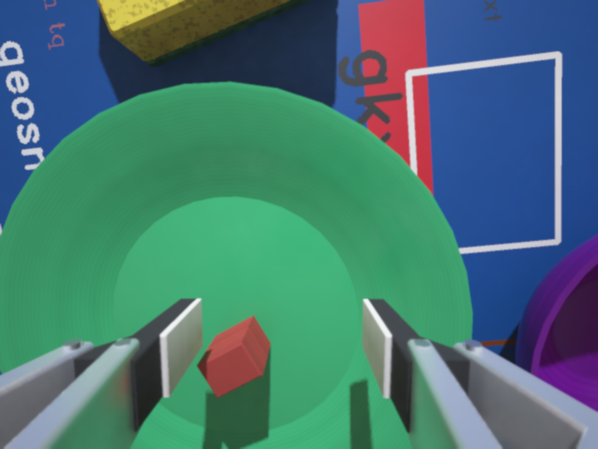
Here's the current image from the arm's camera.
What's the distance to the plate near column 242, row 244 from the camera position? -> approx. 6 in
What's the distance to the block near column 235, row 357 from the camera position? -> approx. 5 in
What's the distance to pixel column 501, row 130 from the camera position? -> approx. 6 in
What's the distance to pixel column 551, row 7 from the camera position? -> approx. 6 in
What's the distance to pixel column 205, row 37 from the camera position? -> approx. 6 in
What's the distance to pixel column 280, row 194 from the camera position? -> approx. 6 in
